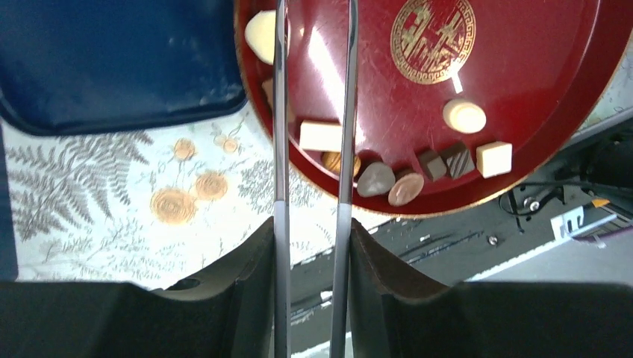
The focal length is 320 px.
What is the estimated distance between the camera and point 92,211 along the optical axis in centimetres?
28.2

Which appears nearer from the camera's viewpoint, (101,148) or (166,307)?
(166,307)

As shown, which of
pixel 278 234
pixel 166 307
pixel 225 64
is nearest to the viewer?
pixel 166 307

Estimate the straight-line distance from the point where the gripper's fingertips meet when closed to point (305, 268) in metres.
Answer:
0.202

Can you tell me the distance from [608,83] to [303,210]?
28.0 centimetres

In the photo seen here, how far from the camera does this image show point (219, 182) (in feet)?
0.935

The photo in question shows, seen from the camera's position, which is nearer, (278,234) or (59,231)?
(278,234)

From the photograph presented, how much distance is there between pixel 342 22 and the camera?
0.239m

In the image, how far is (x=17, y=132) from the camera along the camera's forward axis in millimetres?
247

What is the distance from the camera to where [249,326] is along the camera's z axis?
0.270 ft

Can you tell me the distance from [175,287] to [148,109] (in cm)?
22.4

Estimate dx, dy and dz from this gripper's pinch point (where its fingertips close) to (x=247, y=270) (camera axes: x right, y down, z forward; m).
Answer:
(-0.017, 0.005, -0.063)

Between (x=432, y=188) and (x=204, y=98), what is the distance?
0.218 metres

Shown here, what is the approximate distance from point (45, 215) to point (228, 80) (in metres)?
0.204

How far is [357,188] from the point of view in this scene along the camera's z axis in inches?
11.08

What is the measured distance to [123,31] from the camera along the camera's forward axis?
0.228 m

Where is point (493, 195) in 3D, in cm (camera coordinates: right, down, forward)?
(16.2, 1.1, 29.5)

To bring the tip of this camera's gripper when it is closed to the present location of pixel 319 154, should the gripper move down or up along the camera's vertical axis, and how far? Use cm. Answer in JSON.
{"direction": "up", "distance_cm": 4.3}

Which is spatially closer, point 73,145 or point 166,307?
point 166,307

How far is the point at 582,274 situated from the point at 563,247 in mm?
63

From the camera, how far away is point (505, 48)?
0.861ft

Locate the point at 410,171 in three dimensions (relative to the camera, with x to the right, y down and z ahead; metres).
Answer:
(0.082, -0.010, 0.285)

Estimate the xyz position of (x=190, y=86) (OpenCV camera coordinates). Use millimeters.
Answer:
(-99, -75, 248)

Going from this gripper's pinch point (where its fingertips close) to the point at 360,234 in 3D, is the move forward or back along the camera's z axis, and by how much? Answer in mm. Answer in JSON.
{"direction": "back", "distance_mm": 32}

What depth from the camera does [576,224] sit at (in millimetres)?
356

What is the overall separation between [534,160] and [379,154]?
143mm

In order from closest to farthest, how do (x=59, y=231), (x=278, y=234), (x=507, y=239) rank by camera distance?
(x=278, y=234) < (x=59, y=231) < (x=507, y=239)
